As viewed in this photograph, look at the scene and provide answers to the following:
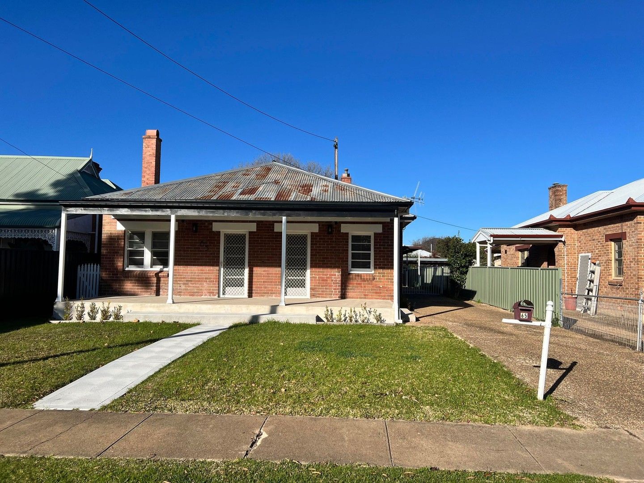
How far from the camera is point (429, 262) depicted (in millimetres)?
41406

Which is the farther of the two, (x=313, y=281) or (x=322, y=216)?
(x=313, y=281)

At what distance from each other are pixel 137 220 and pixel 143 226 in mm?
312

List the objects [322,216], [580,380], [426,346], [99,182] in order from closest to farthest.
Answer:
[580,380]
[426,346]
[322,216]
[99,182]

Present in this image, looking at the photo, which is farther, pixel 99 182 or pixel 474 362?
pixel 99 182

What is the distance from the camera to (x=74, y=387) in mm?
5789

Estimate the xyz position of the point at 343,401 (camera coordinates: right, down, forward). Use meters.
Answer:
(0.28, 2.04, 5.22)

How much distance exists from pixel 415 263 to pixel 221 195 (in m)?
33.2

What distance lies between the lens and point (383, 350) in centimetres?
786

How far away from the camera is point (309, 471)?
3.53 metres

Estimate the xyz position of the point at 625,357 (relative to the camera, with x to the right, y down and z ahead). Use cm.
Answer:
(581, 222, 781)

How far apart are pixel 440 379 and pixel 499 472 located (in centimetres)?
255

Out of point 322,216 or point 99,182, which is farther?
point 99,182

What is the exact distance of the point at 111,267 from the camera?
13.8m

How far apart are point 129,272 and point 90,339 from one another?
548cm

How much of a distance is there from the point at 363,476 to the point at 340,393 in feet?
6.70

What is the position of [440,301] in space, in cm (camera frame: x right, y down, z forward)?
(540, 275, 1864)

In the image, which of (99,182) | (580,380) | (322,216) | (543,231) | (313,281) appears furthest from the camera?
(99,182)

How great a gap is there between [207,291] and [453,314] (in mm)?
8311

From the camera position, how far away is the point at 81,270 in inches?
523

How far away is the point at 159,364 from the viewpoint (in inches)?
268

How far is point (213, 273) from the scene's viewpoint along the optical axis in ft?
44.5

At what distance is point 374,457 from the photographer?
380 centimetres
